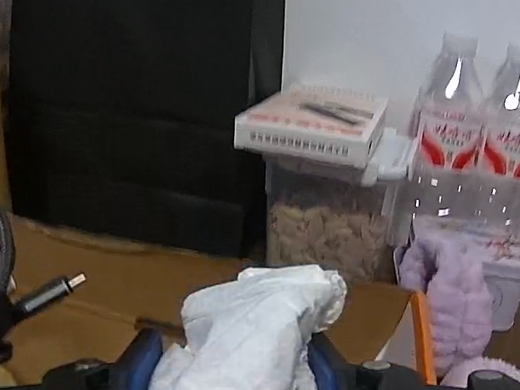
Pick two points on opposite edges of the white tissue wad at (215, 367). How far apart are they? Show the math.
Actual size ~ 3.6 cm
Opposite edges: (162, 358), (315, 385)
Size in the image = sqrt((315 - 162)**2 + (385 - 358)**2) = 155 px
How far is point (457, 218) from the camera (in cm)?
44.5
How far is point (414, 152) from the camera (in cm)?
40.1
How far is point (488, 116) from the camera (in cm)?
41.5
